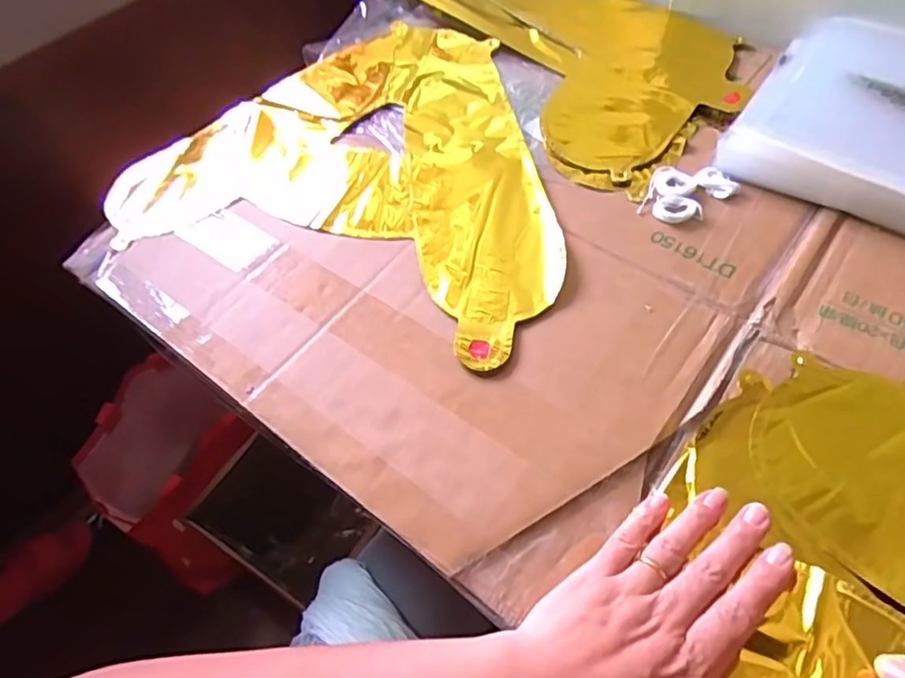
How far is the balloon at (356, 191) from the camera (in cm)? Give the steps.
Edge pixels: (134, 165), (550, 305)
Real size ≈ 39.3 cm
Apparent size = √((550 − 134)² + (305 − 165)²) = 439 px
Focal length ≈ 610 px
Depth = focal length × real size / apparent size = 610 × 39.3 / 439 = 54.6 cm
